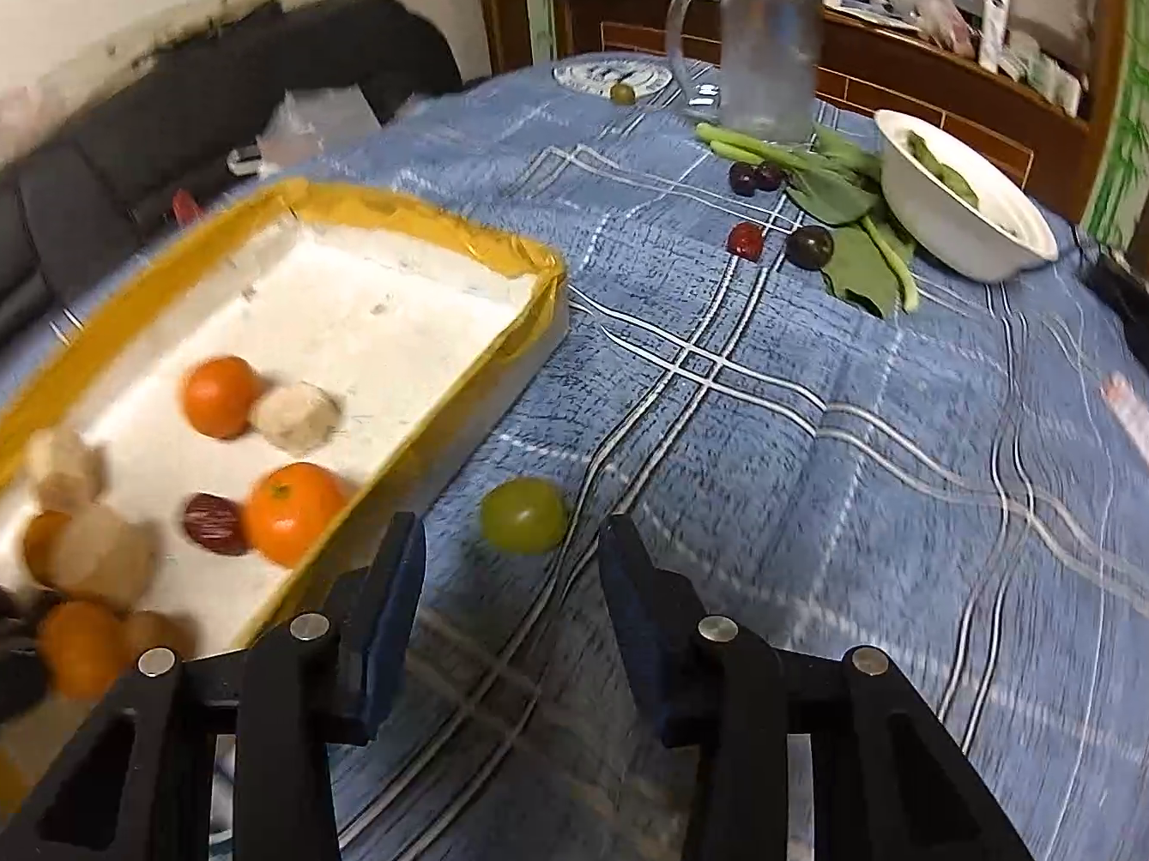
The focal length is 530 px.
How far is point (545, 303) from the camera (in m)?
0.187
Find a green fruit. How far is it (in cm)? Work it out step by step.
Location: (523, 511)
Endpoints: (480, 515), (566, 515)
Size in pixels = 566 − 480 = 86 px
Physical size ≈ 2.5 cm
Depth = focal length × physical size / size in pixels = 530 × 2.5 / 86 = 15.4 cm
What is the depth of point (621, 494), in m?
0.167
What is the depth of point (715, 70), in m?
0.473
